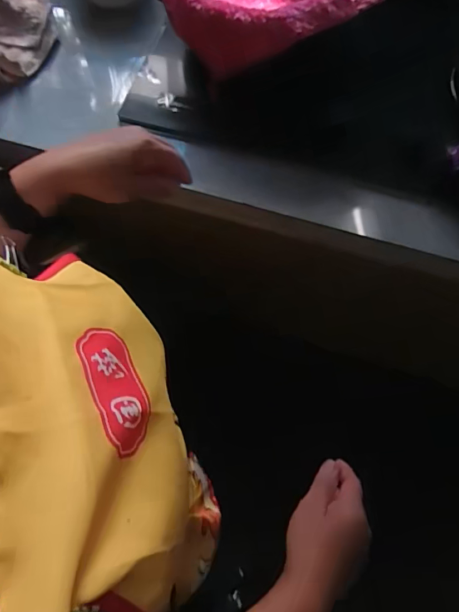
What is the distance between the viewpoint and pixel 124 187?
41.6 cm

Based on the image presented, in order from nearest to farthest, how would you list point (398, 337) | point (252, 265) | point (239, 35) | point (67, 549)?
point (67, 549), point (239, 35), point (252, 265), point (398, 337)

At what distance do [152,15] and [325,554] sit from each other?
792 millimetres

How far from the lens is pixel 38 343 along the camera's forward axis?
259 millimetres

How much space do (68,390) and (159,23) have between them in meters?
0.69

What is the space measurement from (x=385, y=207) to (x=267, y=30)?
28.1cm

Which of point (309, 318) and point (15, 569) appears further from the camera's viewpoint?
point (309, 318)

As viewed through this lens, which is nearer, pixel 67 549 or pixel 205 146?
pixel 67 549

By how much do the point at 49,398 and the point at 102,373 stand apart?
0.04 metres

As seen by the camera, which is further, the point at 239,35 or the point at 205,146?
the point at 205,146

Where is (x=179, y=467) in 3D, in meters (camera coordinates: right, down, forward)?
(-0.034, 0.109, 0.311)

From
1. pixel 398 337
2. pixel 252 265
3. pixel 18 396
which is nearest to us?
pixel 18 396

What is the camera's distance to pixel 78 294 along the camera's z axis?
324mm

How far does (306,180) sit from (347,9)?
222mm

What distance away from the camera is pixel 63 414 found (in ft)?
0.80

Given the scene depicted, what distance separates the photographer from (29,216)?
407mm

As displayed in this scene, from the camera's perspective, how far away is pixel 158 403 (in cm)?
31.0

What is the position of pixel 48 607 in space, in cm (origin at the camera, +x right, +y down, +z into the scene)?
(-7.4, 12.2, 18.8)

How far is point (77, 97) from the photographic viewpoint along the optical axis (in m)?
0.70

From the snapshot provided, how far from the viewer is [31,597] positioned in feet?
0.61

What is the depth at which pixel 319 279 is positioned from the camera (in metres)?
0.66

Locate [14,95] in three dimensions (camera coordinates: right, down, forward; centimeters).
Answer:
(-34.9, -34.2, 67.8)

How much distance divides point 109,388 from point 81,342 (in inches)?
1.36
